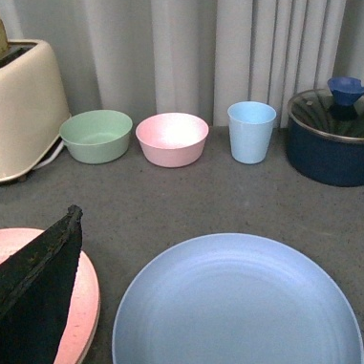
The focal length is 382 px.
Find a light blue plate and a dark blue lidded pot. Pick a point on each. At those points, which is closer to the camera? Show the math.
Light blue plate: pixel (238, 307), depth ≈ 38.3 cm
Dark blue lidded pot: pixel (343, 137), depth ≈ 51.9 cm
Comparison: 38.3 < 51.9
Closer to the camera: light blue plate
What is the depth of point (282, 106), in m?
0.70
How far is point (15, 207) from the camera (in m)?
0.52
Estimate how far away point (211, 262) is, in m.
0.43
